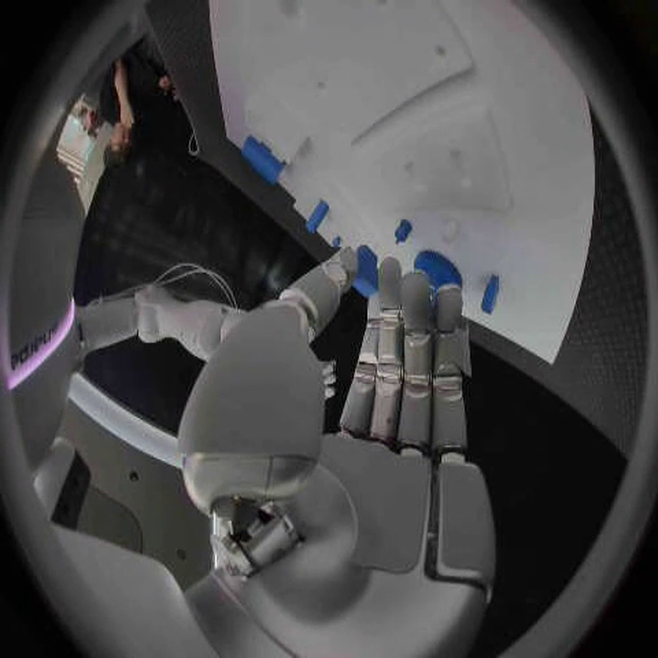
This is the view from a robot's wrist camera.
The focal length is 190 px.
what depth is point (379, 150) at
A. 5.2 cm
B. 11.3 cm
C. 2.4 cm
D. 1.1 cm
B. 11.3 cm

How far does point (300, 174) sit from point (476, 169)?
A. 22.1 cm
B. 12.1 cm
A. 22.1 cm

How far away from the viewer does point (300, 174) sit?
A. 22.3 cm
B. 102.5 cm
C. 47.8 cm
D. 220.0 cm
A. 22.3 cm

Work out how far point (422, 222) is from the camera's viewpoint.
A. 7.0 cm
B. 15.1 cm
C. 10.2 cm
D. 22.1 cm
B. 15.1 cm

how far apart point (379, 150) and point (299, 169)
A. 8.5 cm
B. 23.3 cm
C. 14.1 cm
C. 14.1 cm

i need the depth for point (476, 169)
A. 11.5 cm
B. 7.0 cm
B. 7.0 cm

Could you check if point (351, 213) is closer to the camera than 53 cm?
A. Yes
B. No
A. Yes

